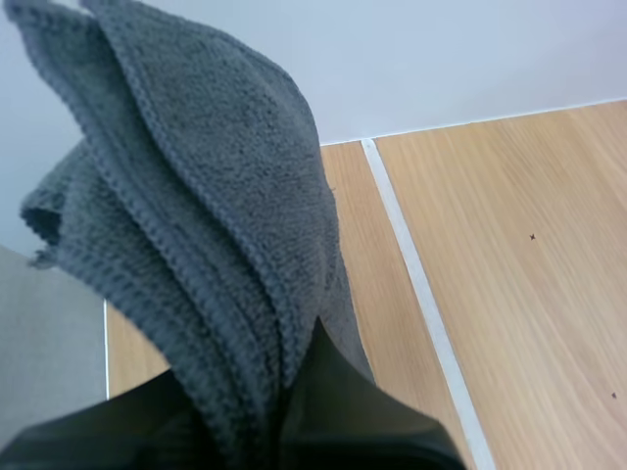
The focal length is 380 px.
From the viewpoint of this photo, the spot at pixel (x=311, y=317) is 4.0in away.
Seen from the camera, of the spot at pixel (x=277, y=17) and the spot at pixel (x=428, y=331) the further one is the spot at pixel (x=428, y=331).
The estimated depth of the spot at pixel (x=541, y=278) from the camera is 11.4in.
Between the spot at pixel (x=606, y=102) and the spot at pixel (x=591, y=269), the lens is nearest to the spot at pixel (x=591, y=269).
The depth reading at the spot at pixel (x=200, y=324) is 3.0in.
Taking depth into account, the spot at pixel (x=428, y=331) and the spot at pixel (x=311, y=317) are 7.6in apart.
